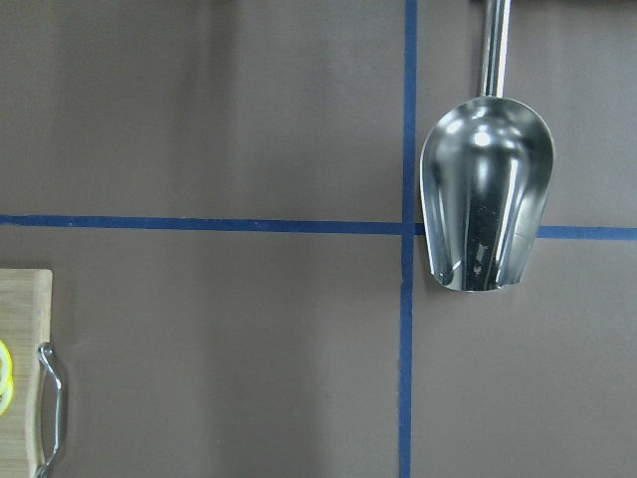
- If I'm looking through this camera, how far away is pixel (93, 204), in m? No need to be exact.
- roughly 0.40 m
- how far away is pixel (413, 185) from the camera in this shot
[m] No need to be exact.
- roughly 0.38 m
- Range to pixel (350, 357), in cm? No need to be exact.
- roughly 38 cm
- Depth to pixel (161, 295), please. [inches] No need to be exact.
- roughly 15 in
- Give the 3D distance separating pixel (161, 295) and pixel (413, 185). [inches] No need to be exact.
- roughly 9 in
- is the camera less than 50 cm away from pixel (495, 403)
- yes
